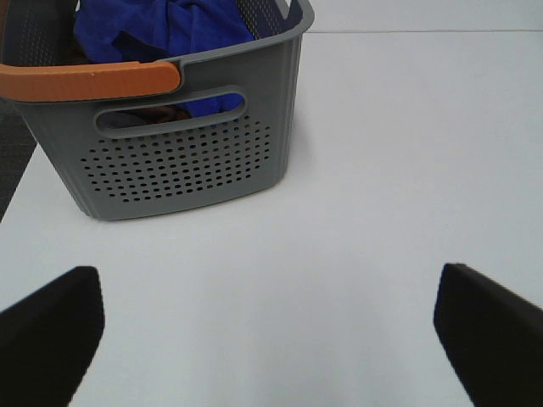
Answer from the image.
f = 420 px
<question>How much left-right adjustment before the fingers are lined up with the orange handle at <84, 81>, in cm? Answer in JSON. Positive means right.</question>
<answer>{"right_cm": -12.5}</answer>
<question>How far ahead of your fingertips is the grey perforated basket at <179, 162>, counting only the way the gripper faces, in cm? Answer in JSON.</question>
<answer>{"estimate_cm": 26.8}</answer>
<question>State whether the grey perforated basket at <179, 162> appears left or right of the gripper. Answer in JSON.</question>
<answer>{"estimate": "left"}</answer>
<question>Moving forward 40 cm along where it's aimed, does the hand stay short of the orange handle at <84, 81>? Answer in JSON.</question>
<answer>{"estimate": false}</answer>
